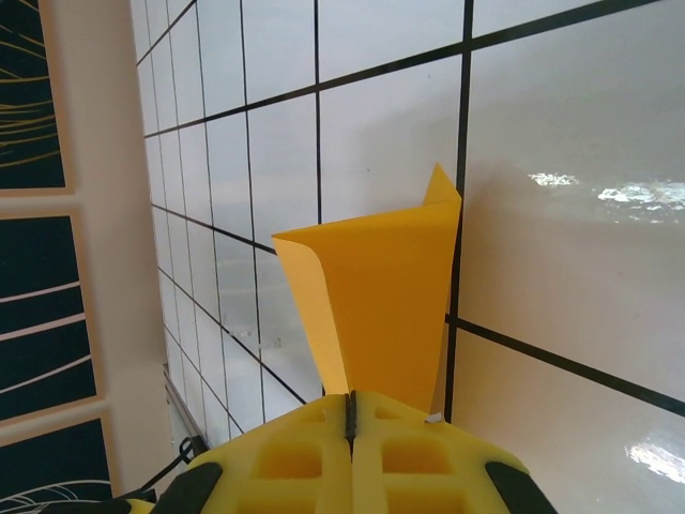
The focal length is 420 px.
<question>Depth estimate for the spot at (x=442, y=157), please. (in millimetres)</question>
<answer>Roughly 160 mm from the viewpoint.</answer>
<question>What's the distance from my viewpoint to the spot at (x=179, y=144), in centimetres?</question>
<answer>Approximately 47.2 cm.</answer>
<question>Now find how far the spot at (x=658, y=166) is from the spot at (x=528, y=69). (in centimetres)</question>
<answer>It comes to 4.8 cm.</answer>
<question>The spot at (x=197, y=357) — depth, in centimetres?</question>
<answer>Its depth is about 54.1 cm.</answer>
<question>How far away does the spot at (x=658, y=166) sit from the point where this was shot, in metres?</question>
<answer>The depth is 0.103 m.</answer>
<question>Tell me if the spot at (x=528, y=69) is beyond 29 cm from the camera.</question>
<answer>no</answer>
